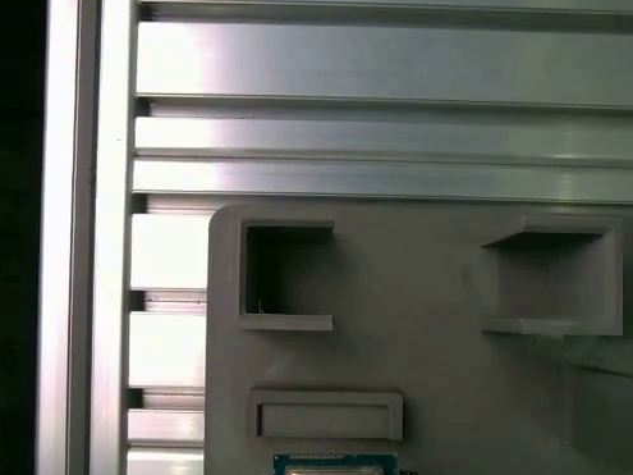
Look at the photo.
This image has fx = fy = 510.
Q: Ignore everything else; how wide is the grey holder block @ (554, 265)? No need to be exact. Write numbers in words.
A: five centimetres
Q: distance from camera to the grey holder block @ (554, 265)? No need to be exact. Write numbers in words.
A: nineteen centimetres
